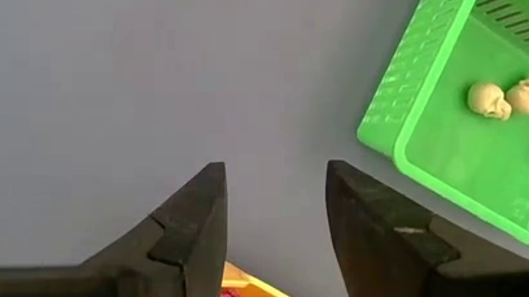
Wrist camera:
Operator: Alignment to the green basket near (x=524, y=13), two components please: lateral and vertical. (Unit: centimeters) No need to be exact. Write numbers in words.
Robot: Right: thirteen centimetres, up: three centimetres
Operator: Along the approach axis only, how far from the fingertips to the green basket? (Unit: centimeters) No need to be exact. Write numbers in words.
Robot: Eleven centimetres
